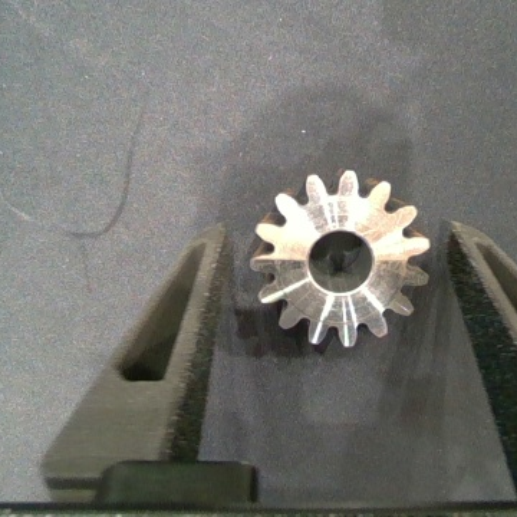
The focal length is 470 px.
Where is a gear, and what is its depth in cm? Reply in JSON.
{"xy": [336, 264], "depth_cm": 12.1}
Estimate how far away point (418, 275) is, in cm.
11.4
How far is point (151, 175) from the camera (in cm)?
13.2
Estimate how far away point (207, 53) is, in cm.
12.5
